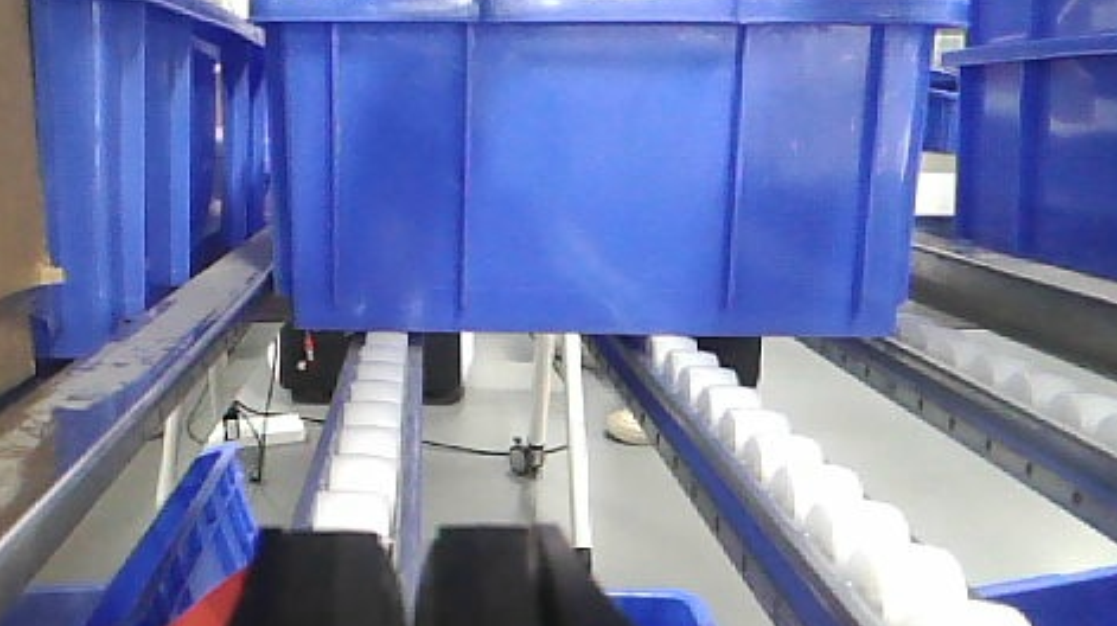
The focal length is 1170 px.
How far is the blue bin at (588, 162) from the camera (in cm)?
59.1
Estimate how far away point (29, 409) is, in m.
0.361
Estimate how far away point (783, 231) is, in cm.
59.8
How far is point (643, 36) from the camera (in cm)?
57.2
